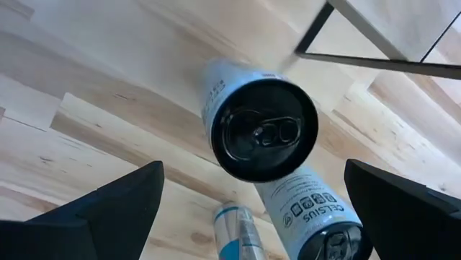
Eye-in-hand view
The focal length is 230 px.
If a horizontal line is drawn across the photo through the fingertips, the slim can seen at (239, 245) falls below it.
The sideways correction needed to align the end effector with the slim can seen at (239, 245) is 3 mm left.
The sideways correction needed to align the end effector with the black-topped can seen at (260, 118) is 4 mm right.
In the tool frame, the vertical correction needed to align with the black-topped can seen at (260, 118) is 22 mm up.
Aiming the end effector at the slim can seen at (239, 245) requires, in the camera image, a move down.
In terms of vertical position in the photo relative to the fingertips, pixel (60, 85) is further up.
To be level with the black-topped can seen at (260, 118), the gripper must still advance 14 mm.
